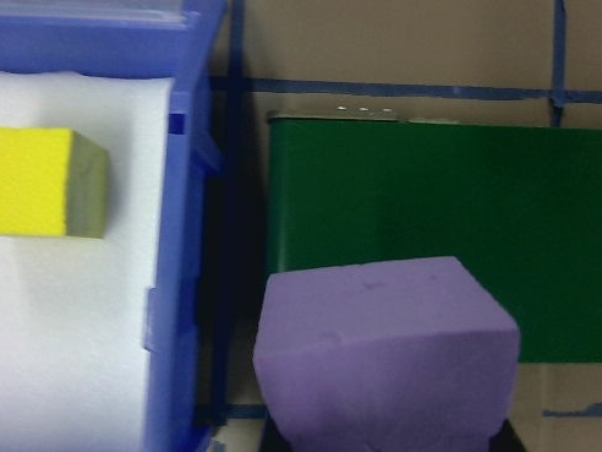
From the camera, how far is the purple block @ <384, 358>? [millimetres] Tell me briefly. Answer: Its depth is about 129 millimetres.
How much distance lies between the spot at pixel <260, 202> and the purple block @ <384, 358>, point to point? [millimetres] Tell me briefly. Answer: ~298 millimetres
Kindly provide the distance between the spot at pixel <349, 186> and the spot at pixel <40, 77>. [millimetres] Tell me briefly. Answer: Approximately 221 millimetres.
How far into the scene is the spot at pixel <40, 77>, counting from the camera? [millimetres] Tell me briefly. Answer: Depth: 392 millimetres.
